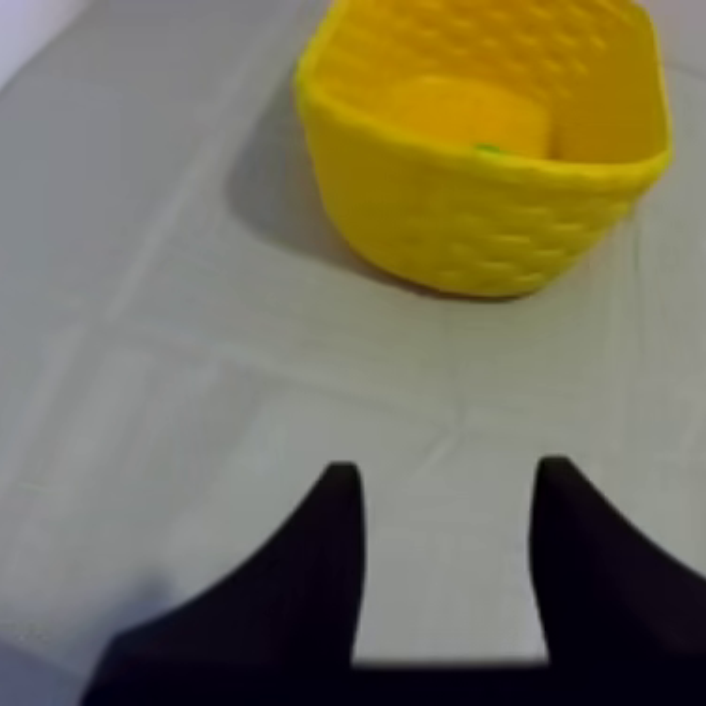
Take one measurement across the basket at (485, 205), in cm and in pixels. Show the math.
Physical size: about 18.4 cm
Edge pixels: (306, 149), (671, 149)
Size in the image = 671 - 306 = 365 px
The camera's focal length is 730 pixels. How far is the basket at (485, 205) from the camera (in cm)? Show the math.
Depth = focal length * physical size / size in the image = 730 * 18.4 / 365 = 36.8 cm
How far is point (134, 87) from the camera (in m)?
0.489
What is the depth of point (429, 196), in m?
0.337
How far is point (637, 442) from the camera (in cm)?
38.3
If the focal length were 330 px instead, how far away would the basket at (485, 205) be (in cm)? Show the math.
Depth = focal length * physical size / size in the image = 330 * 18.4 / 365 = 16.6 cm
